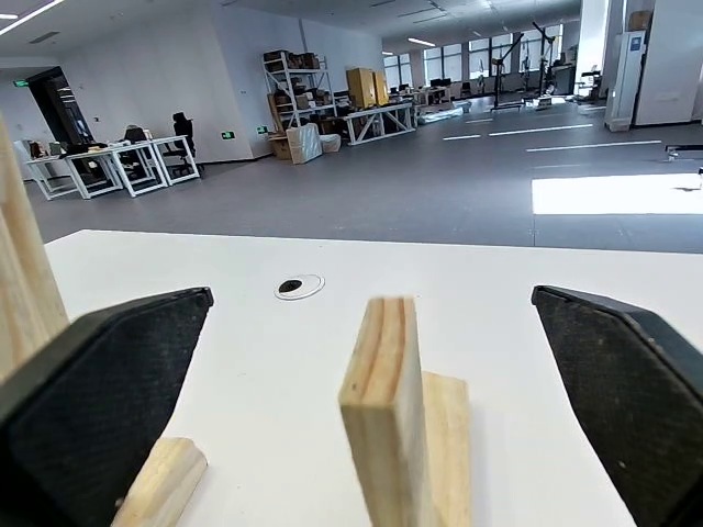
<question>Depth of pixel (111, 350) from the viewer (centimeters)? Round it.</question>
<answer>6</answer>
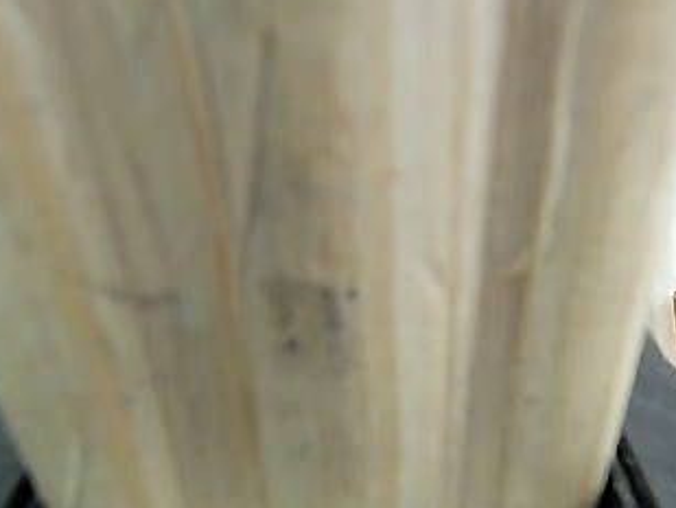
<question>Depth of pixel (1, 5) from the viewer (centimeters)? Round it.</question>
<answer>4</answer>
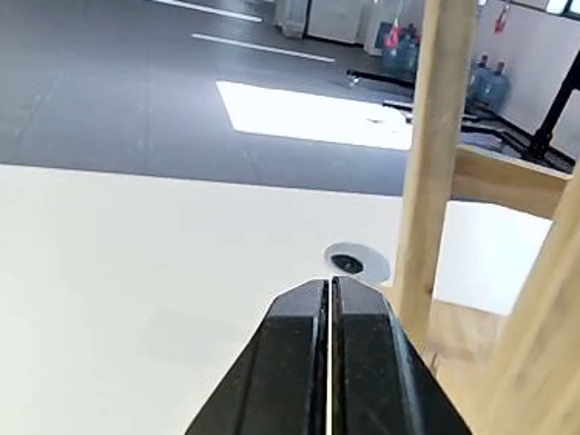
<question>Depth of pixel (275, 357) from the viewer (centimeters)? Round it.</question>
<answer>7</answer>
